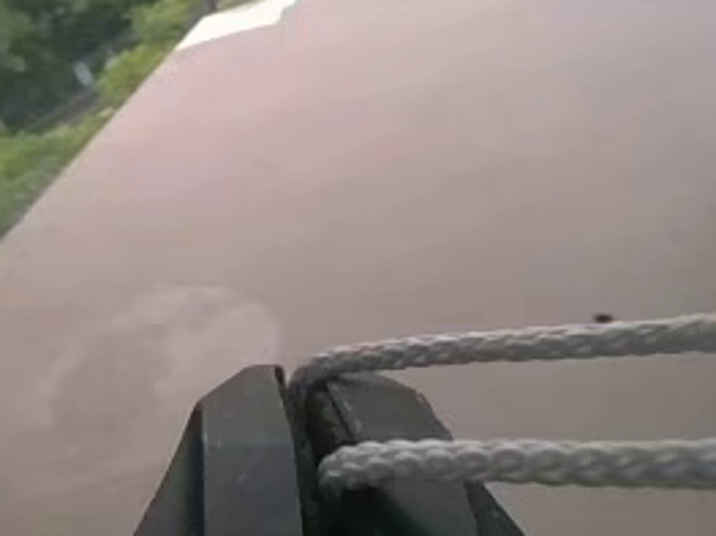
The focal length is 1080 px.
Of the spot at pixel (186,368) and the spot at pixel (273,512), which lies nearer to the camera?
spot at pixel (273,512)
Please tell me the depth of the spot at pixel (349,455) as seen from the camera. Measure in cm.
7.5
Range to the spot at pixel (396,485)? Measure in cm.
7.4
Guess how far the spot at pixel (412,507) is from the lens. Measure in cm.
7.3
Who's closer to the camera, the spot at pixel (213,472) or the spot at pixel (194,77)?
spot at pixel (213,472)
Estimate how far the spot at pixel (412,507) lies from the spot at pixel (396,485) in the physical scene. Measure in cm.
0.2
